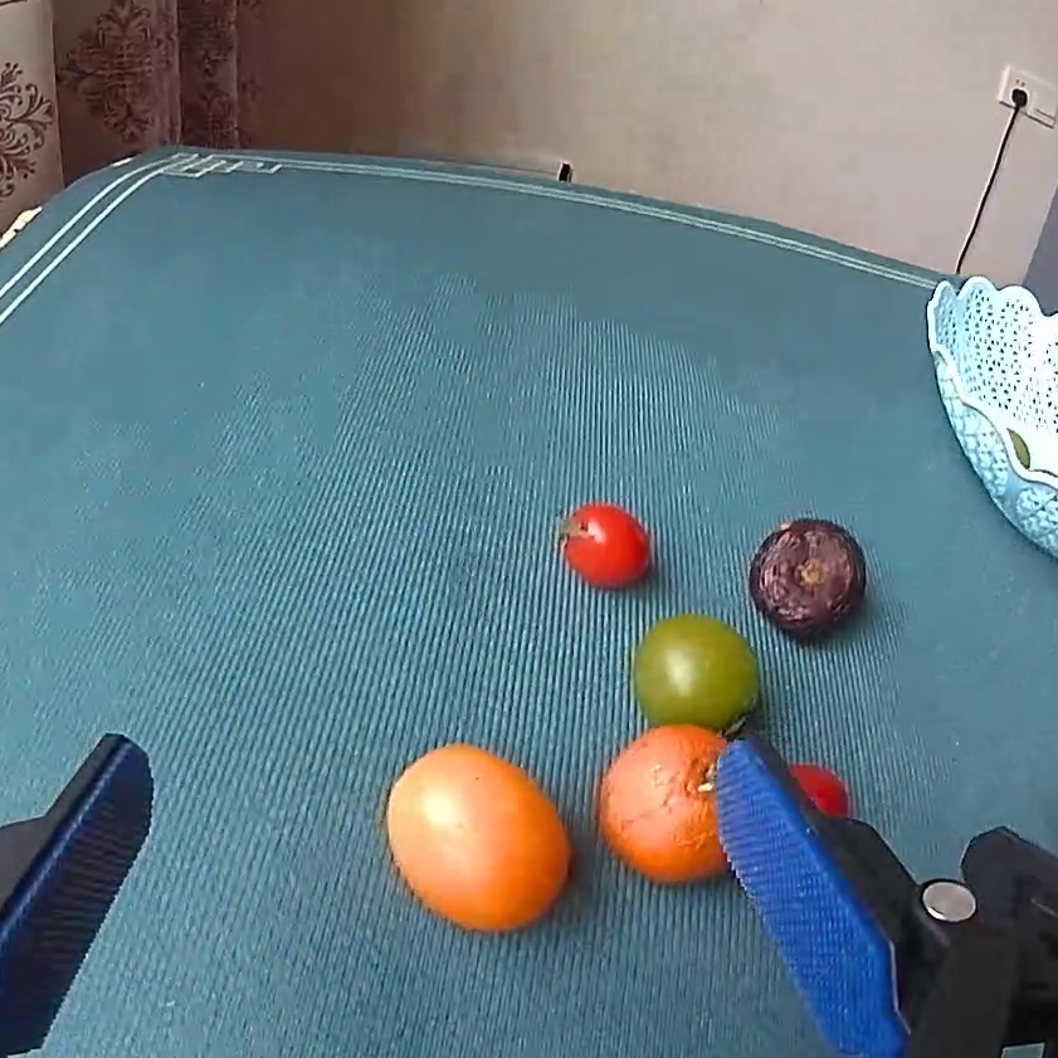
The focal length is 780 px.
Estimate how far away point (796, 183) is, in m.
1.31
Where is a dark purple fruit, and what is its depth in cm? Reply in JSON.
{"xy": [809, 576], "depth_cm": 22.9}
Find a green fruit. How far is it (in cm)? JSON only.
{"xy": [690, 667], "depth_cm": 19.3}
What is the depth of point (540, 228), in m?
0.44
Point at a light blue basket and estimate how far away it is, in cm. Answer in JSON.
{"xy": [1018, 371], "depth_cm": 35.0}
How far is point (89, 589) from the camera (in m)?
0.22
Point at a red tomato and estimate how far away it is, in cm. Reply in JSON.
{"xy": [606, 547], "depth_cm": 23.2}
